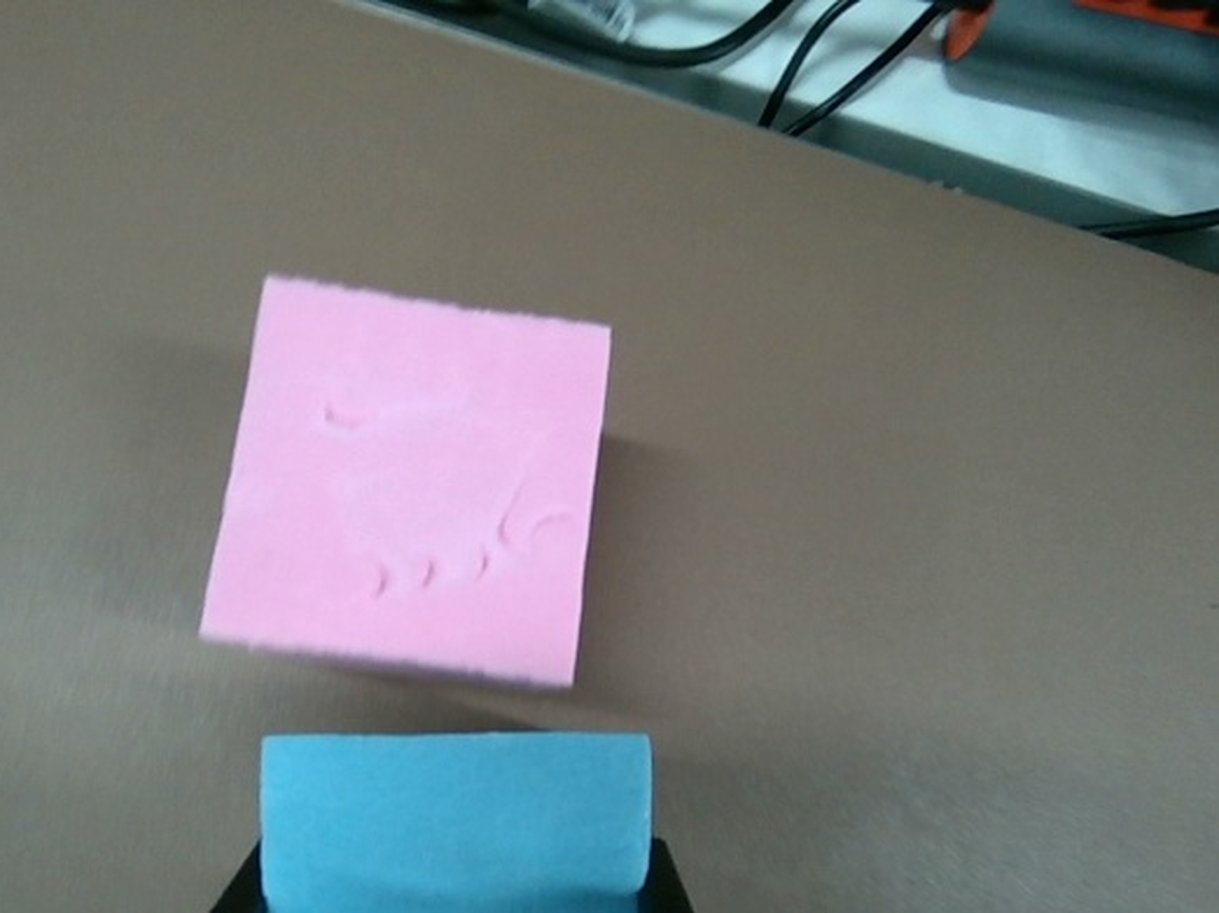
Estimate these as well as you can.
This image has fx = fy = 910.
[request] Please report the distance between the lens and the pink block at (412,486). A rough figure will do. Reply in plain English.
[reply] The pink block at (412,486) is at a depth of 0.15 m.
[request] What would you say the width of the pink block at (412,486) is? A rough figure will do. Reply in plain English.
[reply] To grasp the pink block at (412,486), the gripper must open about 0.06 m.
